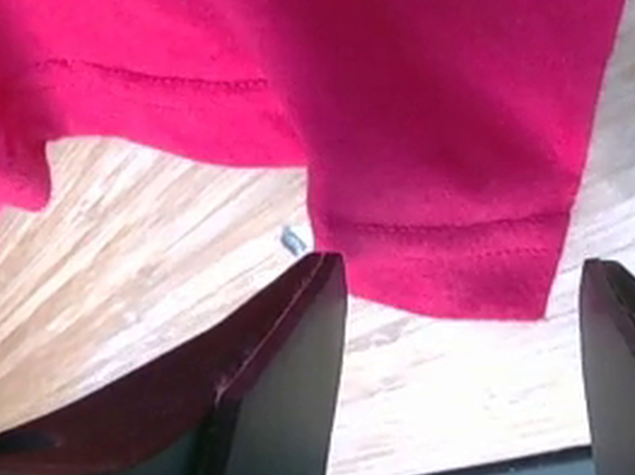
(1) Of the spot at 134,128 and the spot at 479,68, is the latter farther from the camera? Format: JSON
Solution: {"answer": false}
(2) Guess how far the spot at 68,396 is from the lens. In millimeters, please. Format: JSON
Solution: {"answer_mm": 390}
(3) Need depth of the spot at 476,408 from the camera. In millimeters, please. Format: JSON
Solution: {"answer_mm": 256}
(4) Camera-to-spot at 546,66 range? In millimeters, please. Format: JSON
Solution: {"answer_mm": 132}
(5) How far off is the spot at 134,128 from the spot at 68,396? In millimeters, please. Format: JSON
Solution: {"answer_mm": 228}
